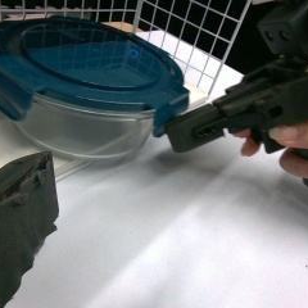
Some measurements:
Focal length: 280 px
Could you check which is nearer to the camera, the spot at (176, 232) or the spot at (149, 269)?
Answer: The spot at (149, 269).
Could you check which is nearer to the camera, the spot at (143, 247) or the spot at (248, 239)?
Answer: The spot at (143, 247).
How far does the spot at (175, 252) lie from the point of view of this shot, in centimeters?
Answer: 20.2 cm.
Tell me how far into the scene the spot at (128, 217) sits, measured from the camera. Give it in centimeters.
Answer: 21.4 cm.
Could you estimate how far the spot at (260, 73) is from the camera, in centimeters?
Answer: 22.5 cm.
